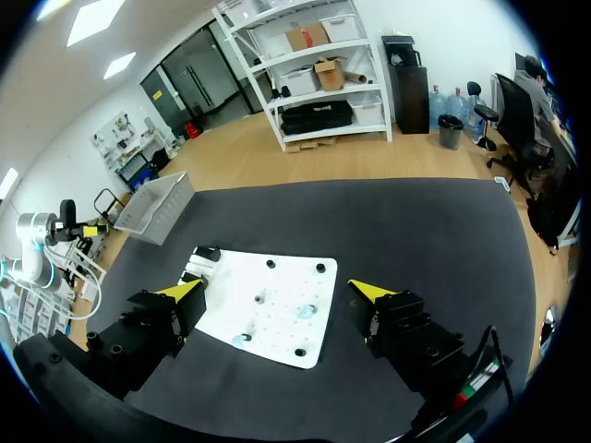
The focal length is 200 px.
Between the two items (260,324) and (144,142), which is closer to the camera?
(260,324)

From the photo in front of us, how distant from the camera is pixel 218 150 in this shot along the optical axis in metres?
2.902

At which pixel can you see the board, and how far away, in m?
(276, 314), 0.249 m

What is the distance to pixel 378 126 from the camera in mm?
1556

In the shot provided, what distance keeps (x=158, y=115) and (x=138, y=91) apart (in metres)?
0.928

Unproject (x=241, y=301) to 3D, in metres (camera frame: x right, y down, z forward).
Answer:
(-0.065, 0.134, 0.280)

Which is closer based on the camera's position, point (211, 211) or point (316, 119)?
point (211, 211)

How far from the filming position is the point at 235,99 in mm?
3394

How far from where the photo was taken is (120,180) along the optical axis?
9.640ft

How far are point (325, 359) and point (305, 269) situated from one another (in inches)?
5.38

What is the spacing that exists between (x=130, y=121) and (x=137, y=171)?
1.258 metres

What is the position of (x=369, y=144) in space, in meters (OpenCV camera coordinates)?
(0.832, -0.685, 1.660)

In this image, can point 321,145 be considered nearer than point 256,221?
No

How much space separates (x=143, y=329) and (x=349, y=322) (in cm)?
23.1

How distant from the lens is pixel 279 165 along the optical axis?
1938mm

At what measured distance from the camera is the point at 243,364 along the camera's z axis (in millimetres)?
214

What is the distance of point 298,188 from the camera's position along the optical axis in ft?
1.364

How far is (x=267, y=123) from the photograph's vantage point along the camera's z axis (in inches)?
115.37
